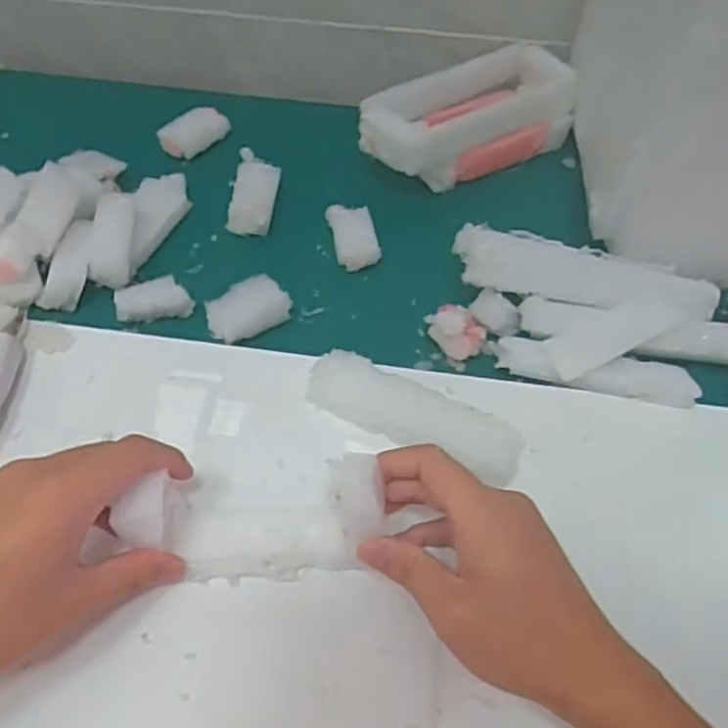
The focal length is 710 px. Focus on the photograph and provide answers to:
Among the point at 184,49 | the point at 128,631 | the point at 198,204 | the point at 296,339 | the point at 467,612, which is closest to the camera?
the point at 467,612

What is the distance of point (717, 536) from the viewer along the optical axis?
393 millimetres

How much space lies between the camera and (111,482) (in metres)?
0.310

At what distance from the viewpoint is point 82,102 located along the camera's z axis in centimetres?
62.5

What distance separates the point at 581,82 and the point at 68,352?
425 millimetres

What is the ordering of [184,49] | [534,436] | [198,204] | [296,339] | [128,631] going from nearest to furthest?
[128,631] < [534,436] < [296,339] < [198,204] < [184,49]

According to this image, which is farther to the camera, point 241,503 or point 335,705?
point 241,503

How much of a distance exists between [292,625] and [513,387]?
0.624ft

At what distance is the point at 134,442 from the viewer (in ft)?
1.067

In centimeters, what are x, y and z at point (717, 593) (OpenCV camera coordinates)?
(18.7, 12.2, 37.8)

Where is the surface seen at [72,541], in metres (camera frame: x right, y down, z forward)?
(-0.120, 0.073, 0.295)

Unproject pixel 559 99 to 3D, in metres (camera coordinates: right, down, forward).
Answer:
(0.154, -0.209, 0.565)

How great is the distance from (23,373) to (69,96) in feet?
1.049

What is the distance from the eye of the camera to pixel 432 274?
1.641 feet

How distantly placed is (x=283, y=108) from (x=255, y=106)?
0.078 ft

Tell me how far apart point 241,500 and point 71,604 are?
0.345ft

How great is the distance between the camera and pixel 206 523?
1.217 ft

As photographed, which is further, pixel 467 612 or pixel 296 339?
pixel 296 339

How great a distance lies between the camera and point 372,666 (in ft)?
1.121

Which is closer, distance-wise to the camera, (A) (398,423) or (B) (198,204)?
(A) (398,423)

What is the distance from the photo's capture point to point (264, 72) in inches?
24.75

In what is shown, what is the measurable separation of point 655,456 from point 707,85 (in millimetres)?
210

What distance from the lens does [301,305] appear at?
481 mm
